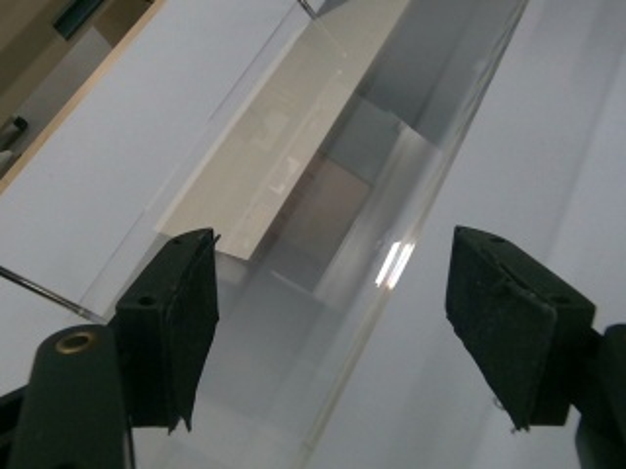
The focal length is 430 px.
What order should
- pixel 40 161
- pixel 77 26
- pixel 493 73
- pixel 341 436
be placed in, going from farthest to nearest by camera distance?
pixel 77 26, pixel 40 161, pixel 493 73, pixel 341 436

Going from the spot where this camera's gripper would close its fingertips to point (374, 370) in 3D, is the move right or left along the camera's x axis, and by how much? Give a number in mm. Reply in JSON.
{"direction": "right", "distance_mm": 25}

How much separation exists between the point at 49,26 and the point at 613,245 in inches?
62.24

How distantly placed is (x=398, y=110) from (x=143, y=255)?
7.68 inches

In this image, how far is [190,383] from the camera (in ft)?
0.264

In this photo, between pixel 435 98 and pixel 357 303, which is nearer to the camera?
pixel 357 303

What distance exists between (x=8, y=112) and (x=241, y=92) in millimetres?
1286

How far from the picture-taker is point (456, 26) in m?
0.291

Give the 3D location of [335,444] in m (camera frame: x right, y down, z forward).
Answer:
(0.010, 0.091, 0.185)

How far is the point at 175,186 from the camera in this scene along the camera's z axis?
31.3 cm

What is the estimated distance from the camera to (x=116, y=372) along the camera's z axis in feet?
0.196

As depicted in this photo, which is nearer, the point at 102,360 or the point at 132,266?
the point at 102,360

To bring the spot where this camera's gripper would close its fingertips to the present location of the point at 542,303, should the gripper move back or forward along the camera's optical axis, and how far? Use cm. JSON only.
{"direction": "back", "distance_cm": 4.2}

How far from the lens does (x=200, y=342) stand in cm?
8.6

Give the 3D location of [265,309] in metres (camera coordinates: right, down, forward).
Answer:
(-0.026, 0.041, 0.231)

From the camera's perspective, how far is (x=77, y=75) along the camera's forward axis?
6.330 feet

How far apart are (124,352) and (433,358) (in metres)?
0.151

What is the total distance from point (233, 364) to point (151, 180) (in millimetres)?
176

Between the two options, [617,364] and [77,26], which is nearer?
[617,364]

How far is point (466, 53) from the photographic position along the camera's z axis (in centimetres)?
27.5

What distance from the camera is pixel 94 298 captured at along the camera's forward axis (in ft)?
0.932

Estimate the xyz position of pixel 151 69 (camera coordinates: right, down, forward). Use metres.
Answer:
(-0.164, -0.168, 0.420)

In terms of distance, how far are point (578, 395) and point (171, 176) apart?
0.301 metres

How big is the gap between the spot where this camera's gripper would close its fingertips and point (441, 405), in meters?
0.104

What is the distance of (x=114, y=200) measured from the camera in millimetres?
333

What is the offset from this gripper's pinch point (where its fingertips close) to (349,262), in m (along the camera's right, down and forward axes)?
(0.016, 0.008, 0.114)

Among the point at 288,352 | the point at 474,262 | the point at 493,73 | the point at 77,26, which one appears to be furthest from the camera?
the point at 77,26
